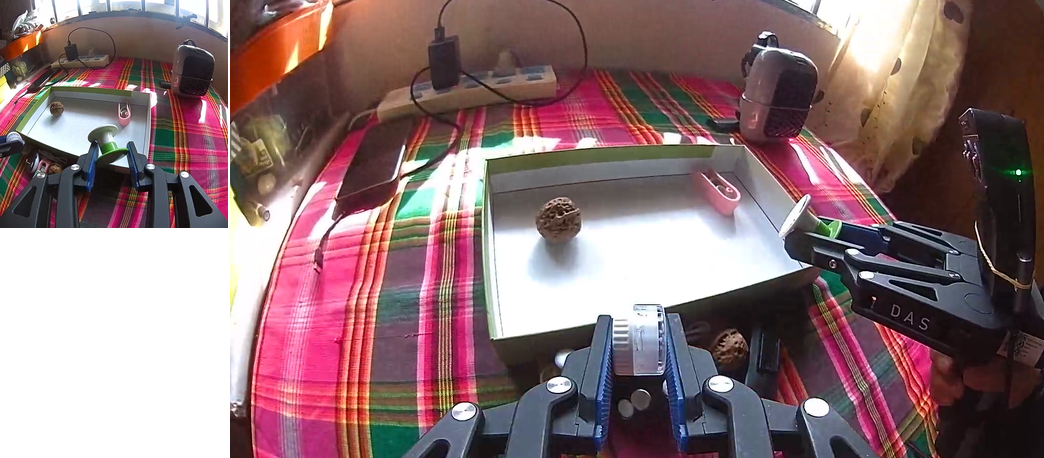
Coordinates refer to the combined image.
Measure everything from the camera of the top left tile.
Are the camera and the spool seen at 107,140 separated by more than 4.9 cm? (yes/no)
yes
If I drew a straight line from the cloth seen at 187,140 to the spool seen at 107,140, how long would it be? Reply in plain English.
Looks like 15.7 cm.
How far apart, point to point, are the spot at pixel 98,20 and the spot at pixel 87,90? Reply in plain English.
They're about 36.6 cm apart.
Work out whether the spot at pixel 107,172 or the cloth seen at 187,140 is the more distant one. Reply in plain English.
The cloth seen at 187,140 sits farther back.
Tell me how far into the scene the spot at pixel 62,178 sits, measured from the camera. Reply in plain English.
Looks like 6.2 cm.
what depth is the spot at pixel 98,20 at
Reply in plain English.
Depth: 36.6 cm.
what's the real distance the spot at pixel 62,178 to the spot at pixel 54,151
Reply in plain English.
Around 10.6 cm.
